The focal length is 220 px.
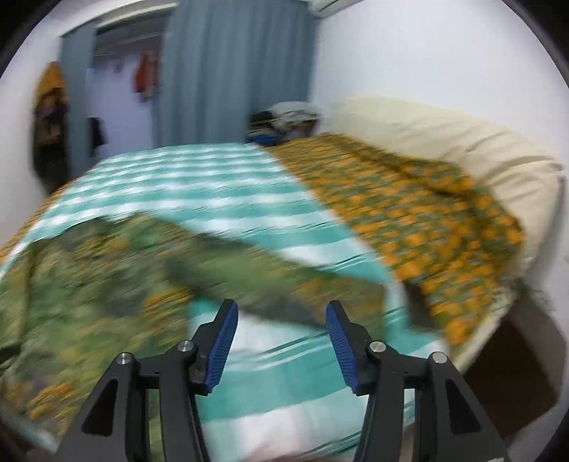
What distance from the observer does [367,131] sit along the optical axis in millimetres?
1072

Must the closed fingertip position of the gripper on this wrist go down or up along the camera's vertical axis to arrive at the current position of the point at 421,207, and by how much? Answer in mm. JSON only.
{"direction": "up", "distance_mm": 168}

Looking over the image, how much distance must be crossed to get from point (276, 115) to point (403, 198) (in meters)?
1.996

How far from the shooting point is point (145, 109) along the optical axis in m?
2.682

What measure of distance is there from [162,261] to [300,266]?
29.2 centimetres

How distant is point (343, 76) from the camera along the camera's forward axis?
1.544 metres

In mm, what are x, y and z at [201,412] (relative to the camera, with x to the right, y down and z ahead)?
(-101, 215, 207)

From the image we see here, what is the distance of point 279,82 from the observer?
6.789 ft

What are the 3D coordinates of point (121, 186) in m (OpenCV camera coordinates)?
(-0.767, -0.286, 0.823)

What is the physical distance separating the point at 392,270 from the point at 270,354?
355 millimetres

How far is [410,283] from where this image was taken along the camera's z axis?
0.449m

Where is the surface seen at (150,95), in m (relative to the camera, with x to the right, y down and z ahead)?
(-2.058, -2.372, 2.405)

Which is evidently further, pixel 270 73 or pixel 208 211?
pixel 270 73

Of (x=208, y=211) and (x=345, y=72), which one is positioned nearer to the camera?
(x=208, y=211)

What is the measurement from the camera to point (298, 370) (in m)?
0.283

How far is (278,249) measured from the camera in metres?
0.544

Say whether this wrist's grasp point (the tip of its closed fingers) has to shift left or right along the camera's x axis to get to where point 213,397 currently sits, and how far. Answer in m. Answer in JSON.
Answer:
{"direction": "left", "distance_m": 0.090}

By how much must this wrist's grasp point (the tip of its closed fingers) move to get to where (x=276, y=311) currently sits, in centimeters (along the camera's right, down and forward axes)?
(-0.8, 7.2, 22.0)

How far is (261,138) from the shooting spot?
221.5cm

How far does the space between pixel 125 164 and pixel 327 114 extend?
1.909 metres

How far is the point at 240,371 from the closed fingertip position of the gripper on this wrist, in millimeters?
212

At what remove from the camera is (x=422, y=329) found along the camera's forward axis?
1.117 ft

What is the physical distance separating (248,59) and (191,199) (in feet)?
6.672

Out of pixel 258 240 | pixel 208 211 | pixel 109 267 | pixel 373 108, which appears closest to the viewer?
pixel 109 267

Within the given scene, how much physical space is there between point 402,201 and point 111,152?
13.517 ft

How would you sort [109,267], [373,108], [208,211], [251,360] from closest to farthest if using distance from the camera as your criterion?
[251,360] → [109,267] → [208,211] → [373,108]
